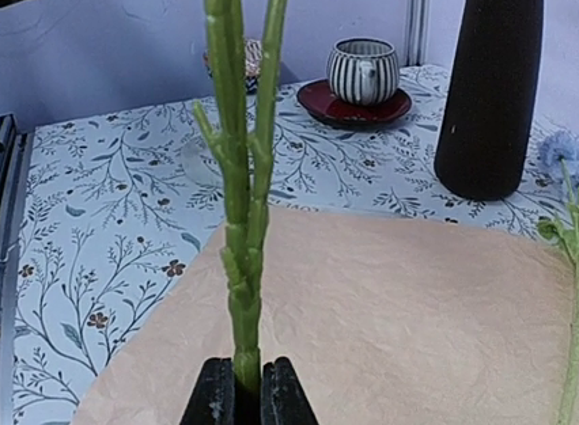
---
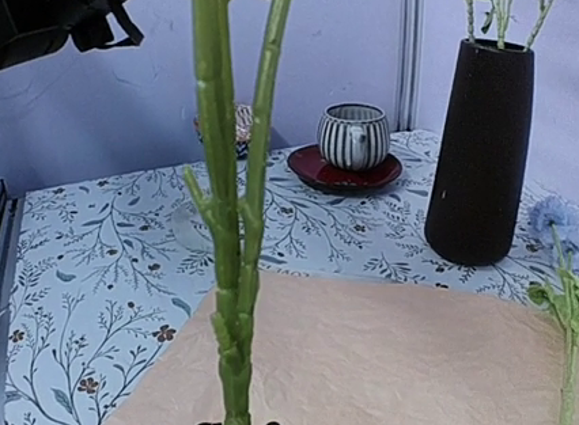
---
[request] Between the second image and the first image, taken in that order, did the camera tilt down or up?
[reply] down
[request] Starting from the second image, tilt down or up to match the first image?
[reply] down
